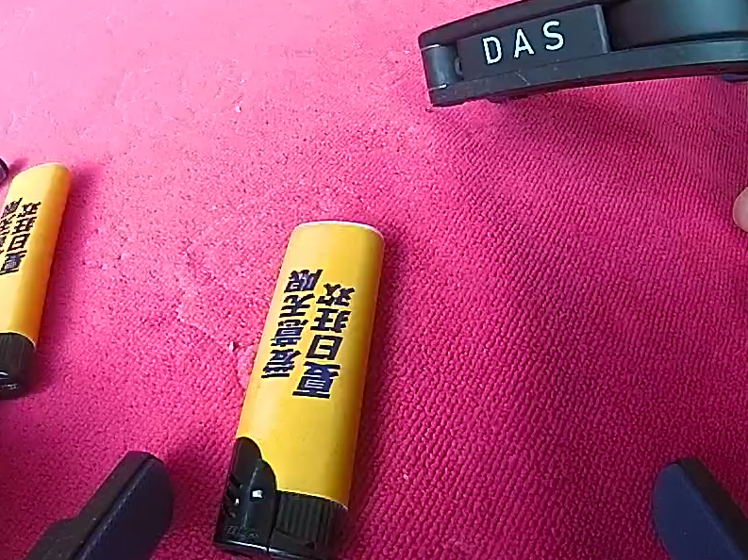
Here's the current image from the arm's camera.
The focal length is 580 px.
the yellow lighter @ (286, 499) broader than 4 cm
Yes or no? no
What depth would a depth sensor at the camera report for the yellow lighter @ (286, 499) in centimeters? 9.8 cm
